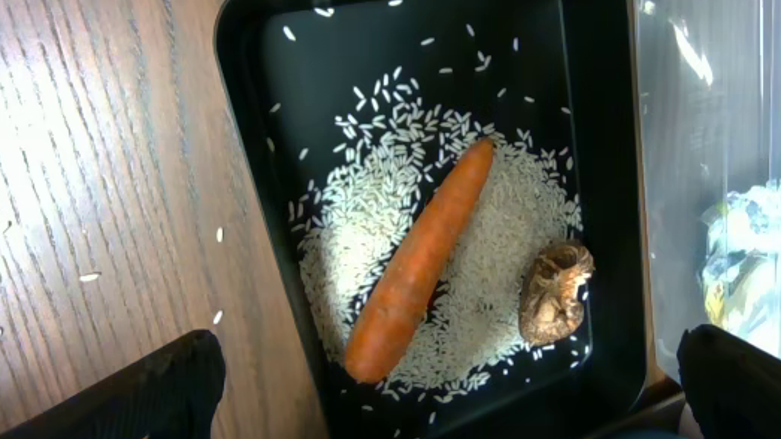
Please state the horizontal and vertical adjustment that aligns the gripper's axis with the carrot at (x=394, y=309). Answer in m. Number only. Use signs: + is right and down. [-0.028, 0.087]
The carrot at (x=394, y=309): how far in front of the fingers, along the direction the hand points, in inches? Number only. 4.4
